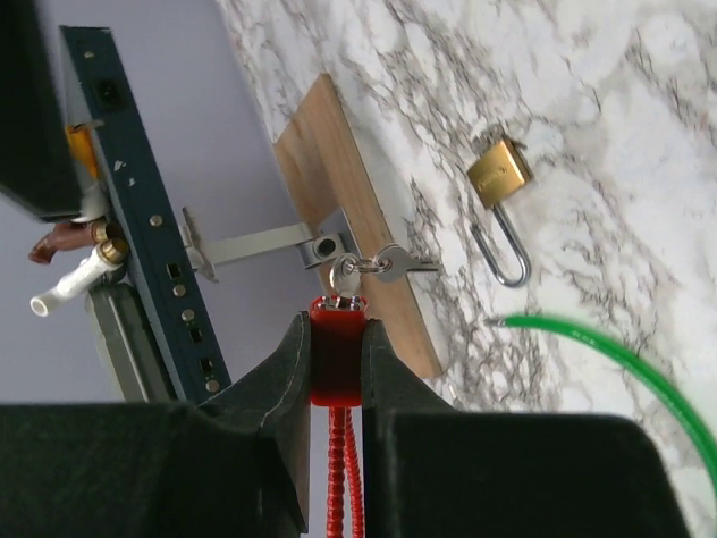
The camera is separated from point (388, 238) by 59.8 cm.
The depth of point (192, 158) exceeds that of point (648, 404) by 40.4 cm.
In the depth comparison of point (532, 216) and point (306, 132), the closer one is point (532, 216).
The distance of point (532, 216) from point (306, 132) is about 39.9 cm.
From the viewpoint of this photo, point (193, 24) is 83.5 cm away.
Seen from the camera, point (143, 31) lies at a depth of 78.4 cm.
